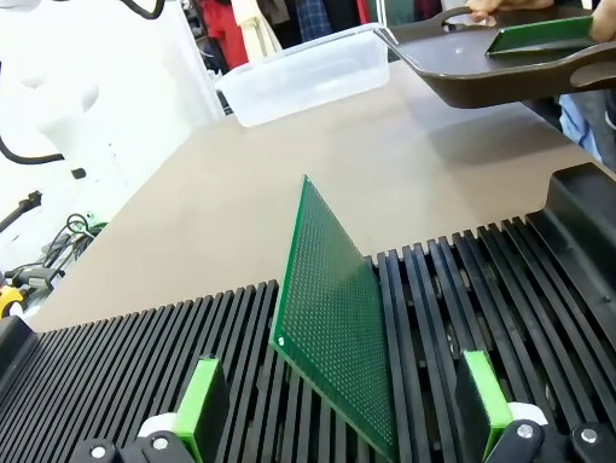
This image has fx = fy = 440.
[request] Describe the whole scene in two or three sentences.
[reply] A green circuit board stands on edge in a black ribbed rack, and two gripper fingers with bright green pads reach in from the bottom of the view. Behind the rack is a plain tan tabletop with a clear plastic bin at its far side. At the upper right, someone's hands are at a dark tray with a green board in it, and clothes hang in the background.
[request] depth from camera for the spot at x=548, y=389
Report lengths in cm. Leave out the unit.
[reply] 14.3
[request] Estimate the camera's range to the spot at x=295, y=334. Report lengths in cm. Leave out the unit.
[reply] 13.0
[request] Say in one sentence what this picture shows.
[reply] A green perforated circuit board stands upright in a black slotted rack on a table, with the gripper's green-padded fingers in front of it.
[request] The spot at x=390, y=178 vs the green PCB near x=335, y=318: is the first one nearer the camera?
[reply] no
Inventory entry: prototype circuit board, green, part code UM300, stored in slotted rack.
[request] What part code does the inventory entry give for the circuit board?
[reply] The part code given is UM300.
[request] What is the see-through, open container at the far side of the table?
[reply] A clear plastic bin
